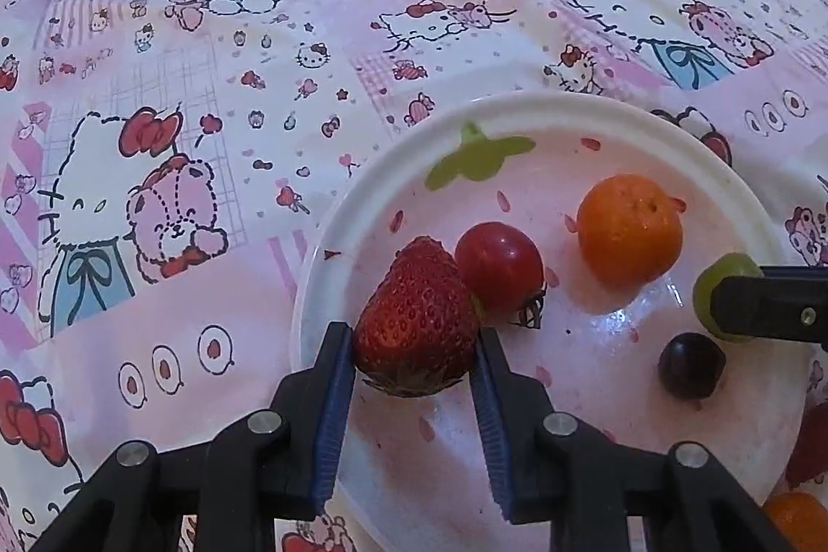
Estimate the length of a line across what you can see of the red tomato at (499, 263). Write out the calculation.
Physical size: about 3.3 cm
Opposite edges: (474, 226), (526, 303)
Size in the image = sqrt((526 - 474)^2 + (303 - 226)^2) = 93 px
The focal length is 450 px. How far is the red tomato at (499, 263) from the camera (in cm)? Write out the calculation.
Distance = focal length * physical size / size in the image = 450 * 3.3 / 93 = 16.0 cm
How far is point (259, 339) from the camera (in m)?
0.146
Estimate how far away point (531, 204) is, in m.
0.181
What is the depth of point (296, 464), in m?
0.069
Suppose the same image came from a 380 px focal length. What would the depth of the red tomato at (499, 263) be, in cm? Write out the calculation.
Distance = focal length * physical size / size in the image = 380 * 3.3 / 93 = 13.5 cm
